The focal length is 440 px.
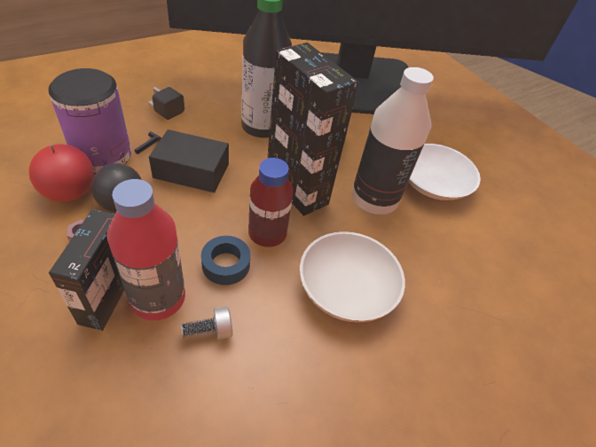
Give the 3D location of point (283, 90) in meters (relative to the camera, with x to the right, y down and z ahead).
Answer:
(-0.016, -0.144, 0.476)

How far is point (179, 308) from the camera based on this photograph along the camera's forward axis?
0.45m

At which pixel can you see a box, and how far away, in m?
[190,160], 0.537 m

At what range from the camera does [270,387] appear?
40.6 cm

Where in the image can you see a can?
(91, 115)

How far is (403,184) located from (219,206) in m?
0.23

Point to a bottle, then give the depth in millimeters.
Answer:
[145, 252], 355 millimeters

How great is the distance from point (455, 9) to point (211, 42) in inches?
16.52

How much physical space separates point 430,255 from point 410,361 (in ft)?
0.47

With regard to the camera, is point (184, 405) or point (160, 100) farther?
point (160, 100)

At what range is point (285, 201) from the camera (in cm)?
46.2

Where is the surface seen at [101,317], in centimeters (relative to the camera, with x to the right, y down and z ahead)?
(-18.7, 8.9, 41.1)

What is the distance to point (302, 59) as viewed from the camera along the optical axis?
1.475 feet

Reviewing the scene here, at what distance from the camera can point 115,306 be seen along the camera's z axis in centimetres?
43.9

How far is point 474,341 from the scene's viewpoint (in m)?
0.46

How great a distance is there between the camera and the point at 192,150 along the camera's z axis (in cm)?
55.0

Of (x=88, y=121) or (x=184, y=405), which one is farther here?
(x=88, y=121)

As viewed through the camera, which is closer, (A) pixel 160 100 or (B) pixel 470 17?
(A) pixel 160 100

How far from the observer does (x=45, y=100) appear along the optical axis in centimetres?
64.2

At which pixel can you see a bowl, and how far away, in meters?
(444, 173), 0.628 meters

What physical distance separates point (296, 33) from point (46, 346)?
553 mm
